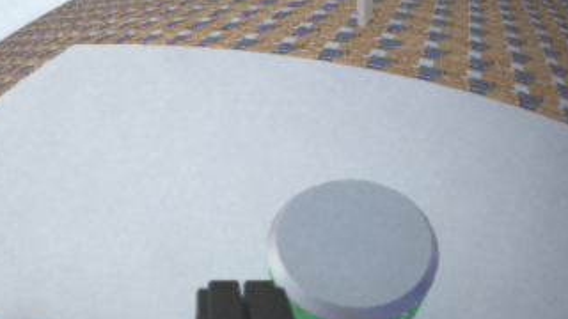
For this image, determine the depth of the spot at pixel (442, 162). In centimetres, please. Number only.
34
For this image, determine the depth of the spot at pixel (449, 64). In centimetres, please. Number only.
178
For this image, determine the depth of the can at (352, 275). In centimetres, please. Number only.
12
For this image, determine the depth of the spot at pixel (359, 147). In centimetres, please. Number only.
36
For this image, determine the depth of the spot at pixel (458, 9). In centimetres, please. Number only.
244
